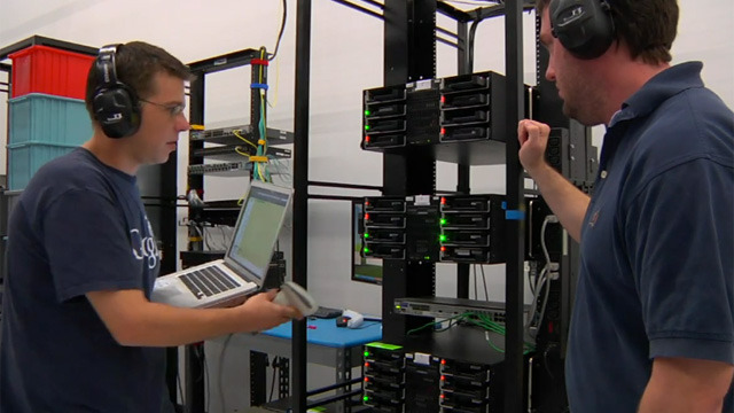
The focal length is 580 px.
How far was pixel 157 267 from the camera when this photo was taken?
1.36 metres

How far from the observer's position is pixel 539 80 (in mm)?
1964

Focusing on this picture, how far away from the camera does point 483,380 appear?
180 cm

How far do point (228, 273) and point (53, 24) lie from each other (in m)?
4.85

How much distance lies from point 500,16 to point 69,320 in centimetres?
235

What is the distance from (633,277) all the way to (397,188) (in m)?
1.47

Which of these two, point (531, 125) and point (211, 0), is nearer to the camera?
point (531, 125)

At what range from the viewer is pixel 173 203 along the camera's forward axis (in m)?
3.38

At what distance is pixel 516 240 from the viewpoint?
167 centimetres

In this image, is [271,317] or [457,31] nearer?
[271,317]

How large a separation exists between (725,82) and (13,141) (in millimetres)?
3470

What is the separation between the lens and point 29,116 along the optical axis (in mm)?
3027

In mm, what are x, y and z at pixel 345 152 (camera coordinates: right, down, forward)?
(-122, -313, 3336)

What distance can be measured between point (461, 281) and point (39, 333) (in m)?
1.89

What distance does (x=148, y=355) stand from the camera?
124 centimetres

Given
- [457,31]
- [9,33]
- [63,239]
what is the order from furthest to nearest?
[9,33] → [457,31] → [63,239]

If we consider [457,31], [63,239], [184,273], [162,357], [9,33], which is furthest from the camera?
[9,33]

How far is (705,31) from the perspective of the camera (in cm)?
237

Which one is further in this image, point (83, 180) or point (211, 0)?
point (211, 0)

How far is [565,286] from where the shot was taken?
1.81m

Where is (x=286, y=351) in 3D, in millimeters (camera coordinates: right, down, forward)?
(-358, 642, 2566)

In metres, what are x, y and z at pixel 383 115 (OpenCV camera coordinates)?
(0.06, -0.32, 2.04)

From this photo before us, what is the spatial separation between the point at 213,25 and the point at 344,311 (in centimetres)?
231
